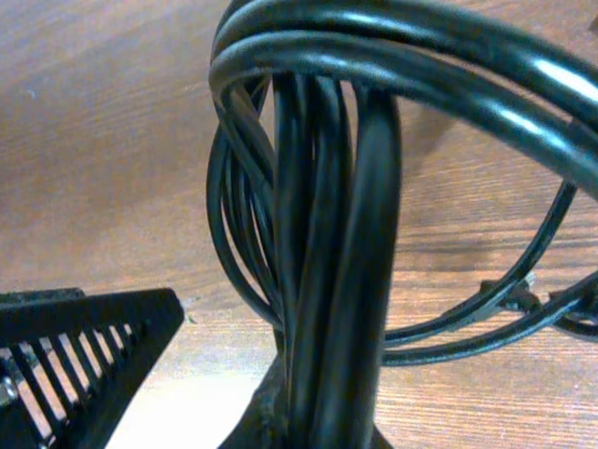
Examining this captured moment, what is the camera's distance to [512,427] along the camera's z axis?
215mm

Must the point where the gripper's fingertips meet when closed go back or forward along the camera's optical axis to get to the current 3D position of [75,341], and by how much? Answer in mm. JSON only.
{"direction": "forward", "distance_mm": 24}

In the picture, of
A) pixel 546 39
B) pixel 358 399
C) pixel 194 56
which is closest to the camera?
pixel 358 399

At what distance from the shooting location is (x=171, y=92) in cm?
36.6

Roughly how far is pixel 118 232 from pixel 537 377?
13.51 inches

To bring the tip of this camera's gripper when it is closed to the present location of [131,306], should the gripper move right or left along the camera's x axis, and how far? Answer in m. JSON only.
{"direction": "left", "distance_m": 0.059}

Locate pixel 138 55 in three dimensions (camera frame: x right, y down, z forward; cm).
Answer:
(-15.4, -16.3, 39.3)

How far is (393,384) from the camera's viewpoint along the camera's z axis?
0.811ft

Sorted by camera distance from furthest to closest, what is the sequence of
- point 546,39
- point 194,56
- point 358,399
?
point 194,56, point 546,39, point 358,399

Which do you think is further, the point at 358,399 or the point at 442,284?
the point at 442,284

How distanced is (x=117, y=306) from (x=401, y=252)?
173 millimetres

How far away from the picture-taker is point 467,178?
0.789 ft

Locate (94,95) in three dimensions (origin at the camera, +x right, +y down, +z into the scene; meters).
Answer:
(-0.209, -0.132, 0.417)

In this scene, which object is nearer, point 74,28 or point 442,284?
point 442,284

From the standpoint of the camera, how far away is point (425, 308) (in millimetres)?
244

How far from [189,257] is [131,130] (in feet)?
0.472

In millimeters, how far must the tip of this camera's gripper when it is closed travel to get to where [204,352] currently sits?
241

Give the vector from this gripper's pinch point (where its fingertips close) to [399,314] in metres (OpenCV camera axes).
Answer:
(0.060, 0.022, 0.155)

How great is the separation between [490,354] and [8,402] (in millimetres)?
220

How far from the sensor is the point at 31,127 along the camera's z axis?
1.518ft

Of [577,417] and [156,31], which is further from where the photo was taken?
[156,31]

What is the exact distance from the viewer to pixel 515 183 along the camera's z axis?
0.749 ft

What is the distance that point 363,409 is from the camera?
6.4 cm

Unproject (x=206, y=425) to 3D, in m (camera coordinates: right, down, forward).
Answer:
(-0.070, 0.152, 0.307)

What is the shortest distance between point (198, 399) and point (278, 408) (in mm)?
278

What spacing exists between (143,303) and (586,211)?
0.222 metres

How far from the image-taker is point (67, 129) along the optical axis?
1.411 ft
